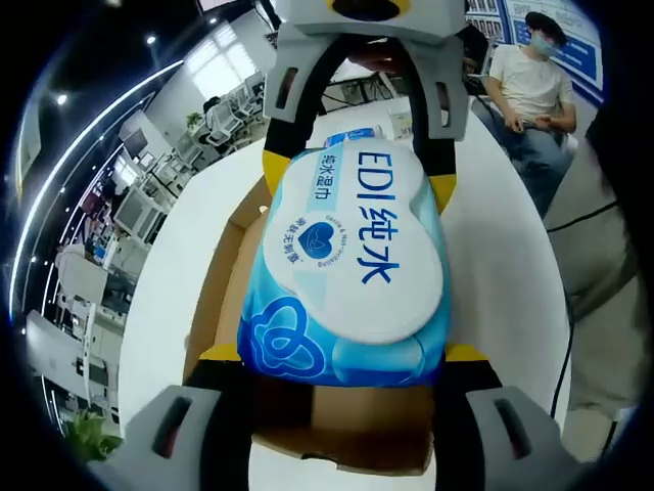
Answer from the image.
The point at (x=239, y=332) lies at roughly 3 inches from the camera.
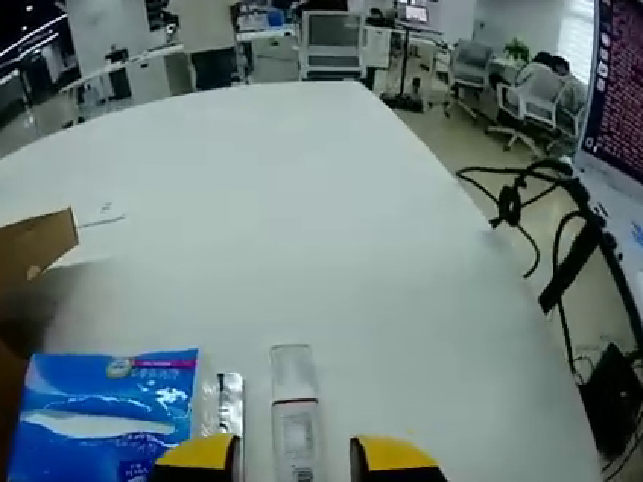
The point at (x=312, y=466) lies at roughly 6 inches from the camera.
